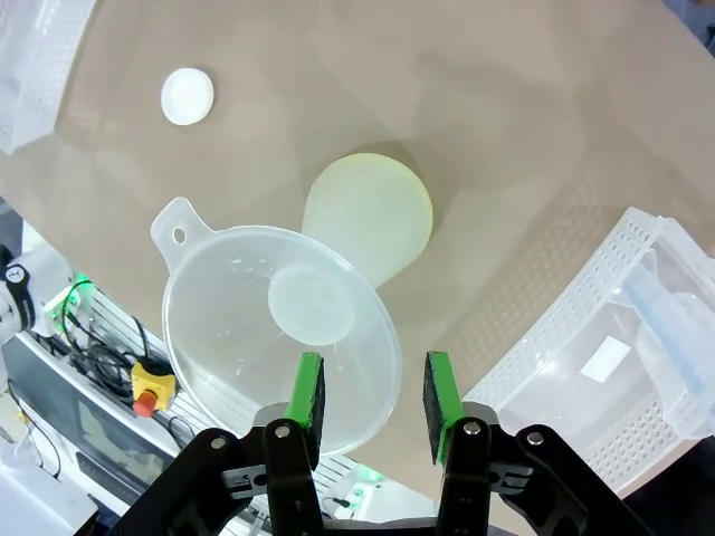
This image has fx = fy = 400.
the funnel at <280, 336> depth value = 200 mm
the solution at <369, 218> depth (from camera) = 324 mm
distant one of the spot at pixel <496, 48>, the spot at pixel <174, 232> = the spot at pixel <496, 48>
the solution at <369, 218> distance from the funnel at <280, 336> = 153 mm
